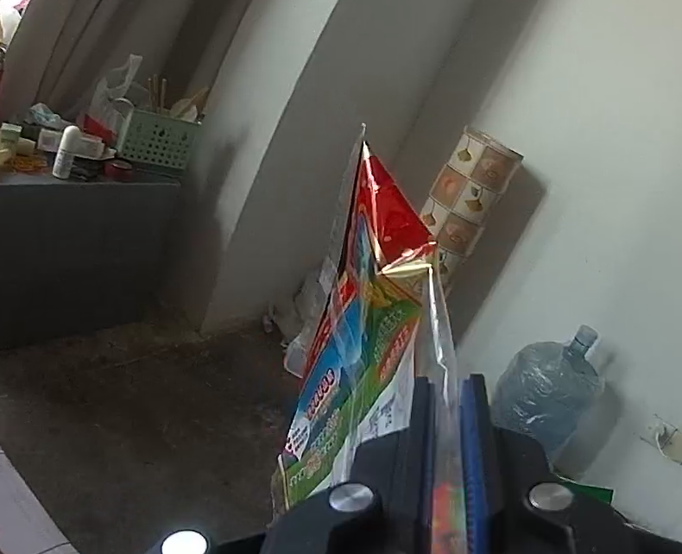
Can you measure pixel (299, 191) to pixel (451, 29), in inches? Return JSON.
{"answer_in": 27.3}

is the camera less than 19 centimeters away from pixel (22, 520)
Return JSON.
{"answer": false}

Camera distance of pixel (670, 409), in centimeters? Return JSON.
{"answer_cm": 130.9}

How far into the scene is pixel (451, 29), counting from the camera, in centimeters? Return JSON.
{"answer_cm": 149.4}

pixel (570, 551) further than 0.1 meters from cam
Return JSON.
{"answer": false}

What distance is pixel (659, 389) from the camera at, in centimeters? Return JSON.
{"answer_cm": 132.5}

